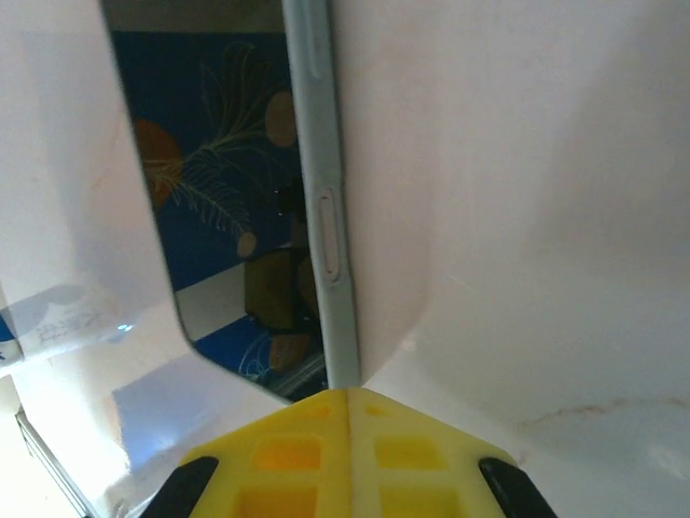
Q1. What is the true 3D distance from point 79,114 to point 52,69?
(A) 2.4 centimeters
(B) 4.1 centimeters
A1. (A)

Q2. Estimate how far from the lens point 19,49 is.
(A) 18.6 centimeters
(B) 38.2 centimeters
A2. (A)

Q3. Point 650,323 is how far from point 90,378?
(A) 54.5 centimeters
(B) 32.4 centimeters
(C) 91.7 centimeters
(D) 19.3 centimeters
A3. (B)

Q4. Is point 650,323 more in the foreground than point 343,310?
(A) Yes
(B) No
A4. (A)

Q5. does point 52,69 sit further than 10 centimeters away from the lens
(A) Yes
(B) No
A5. (A)

